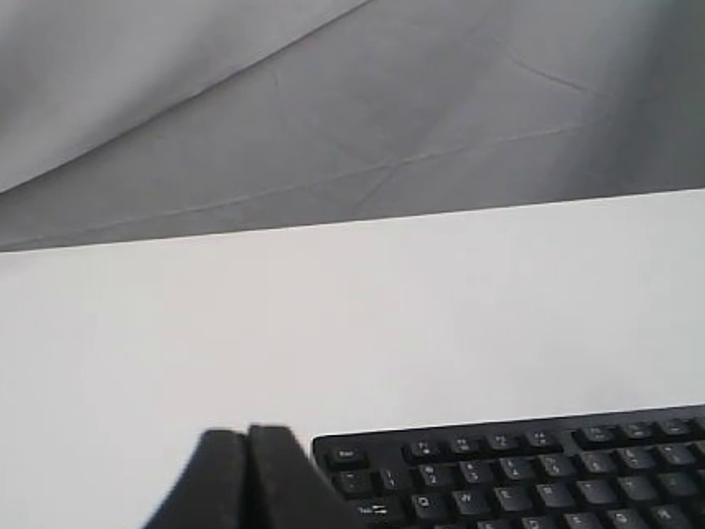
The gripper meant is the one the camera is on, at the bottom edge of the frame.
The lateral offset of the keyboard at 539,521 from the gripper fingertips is 12.6 centimeters right.
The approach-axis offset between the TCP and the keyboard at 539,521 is 19.2 centimeters.
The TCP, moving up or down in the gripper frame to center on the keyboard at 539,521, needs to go 13.7 centimeters down.
